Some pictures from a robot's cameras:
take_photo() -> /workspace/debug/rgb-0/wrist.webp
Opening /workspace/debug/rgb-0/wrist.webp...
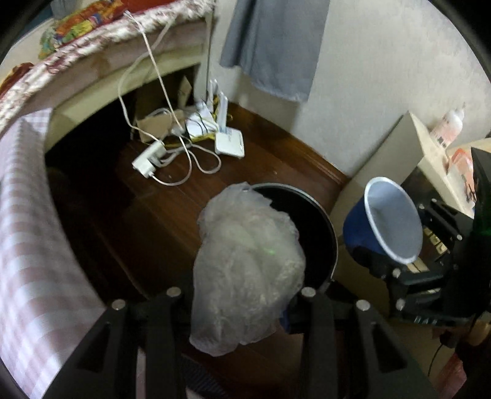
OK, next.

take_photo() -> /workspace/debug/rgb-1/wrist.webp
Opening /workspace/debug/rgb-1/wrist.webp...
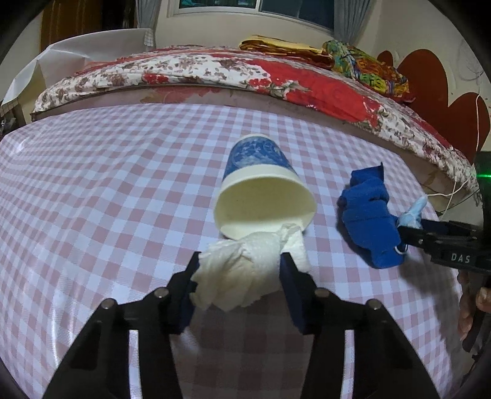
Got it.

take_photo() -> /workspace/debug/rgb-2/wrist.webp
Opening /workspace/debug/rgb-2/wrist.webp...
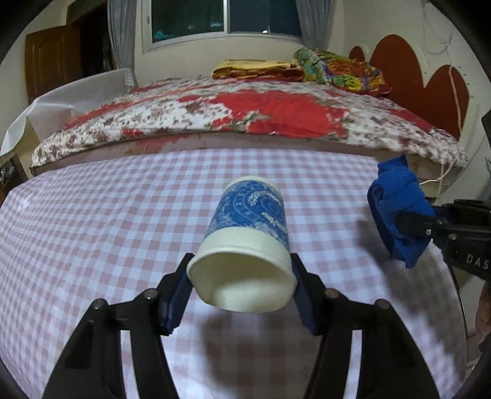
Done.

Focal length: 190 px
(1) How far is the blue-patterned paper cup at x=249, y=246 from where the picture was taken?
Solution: Approx. 8.3cm.
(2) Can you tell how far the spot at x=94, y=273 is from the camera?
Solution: Approx. 17.9cm.
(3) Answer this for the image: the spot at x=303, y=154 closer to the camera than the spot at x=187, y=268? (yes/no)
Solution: No.
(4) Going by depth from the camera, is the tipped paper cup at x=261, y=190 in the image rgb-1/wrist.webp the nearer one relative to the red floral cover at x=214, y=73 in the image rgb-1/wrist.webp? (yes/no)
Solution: Yes.
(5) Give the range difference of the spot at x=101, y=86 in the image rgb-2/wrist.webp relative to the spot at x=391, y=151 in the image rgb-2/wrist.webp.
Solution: Approx. 41.8cm.
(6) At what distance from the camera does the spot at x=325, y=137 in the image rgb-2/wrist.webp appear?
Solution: Approx. 37.9cm.
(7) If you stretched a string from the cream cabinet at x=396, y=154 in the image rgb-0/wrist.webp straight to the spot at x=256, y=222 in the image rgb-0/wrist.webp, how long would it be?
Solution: Approx. 58.3cm.
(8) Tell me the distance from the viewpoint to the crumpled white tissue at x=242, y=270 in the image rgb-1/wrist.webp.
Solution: Approx. 10.3cm.
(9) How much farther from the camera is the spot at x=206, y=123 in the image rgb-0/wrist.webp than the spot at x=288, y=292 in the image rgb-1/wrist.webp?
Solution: 63.6cm.
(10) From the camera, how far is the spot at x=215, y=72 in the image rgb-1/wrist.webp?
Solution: Approx. 30.0cm.
